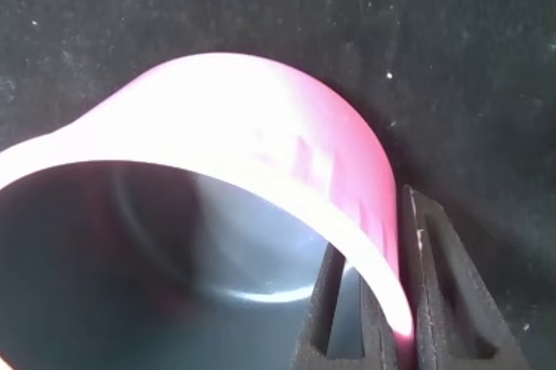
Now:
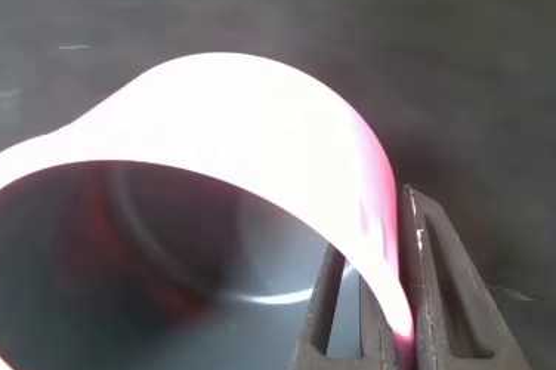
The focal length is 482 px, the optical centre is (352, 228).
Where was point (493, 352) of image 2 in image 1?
on the gripper
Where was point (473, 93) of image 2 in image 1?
[46, 42]
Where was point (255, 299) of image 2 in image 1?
moved
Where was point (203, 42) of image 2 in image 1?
out of view
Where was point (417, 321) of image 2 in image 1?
on the gripper
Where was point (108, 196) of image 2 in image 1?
on the gripper
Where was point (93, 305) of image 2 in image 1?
on the gripper
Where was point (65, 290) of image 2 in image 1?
on the gripper
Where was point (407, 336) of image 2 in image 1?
on the gripper
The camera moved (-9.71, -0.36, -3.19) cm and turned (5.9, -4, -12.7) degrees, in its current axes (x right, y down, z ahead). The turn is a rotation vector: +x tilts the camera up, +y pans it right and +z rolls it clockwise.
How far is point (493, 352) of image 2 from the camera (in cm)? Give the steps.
In image 1: it moves with the camera, so can't triangulate
Depth by eye: about 6.6 cm
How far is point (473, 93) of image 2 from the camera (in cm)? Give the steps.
In image 1: (46, 42)
Lens distortion: small
Corrected for the turn = (46, 42) rotated by (-5.9, 4, 12.7) degrees = (140, 49)
Disparity in x = 140 - 473 = -333 px
Pixels from centre = 140 - 352 = -212 px
Depth = (focal length * move right - pixels from centre * move ahead) / disparity = (482 * (-9.71) - (-212) * (-3.19)) / (-333) = (-4680.22 - 676.28) / (-333) = -5356.5 / (-333) = 16.1 cm
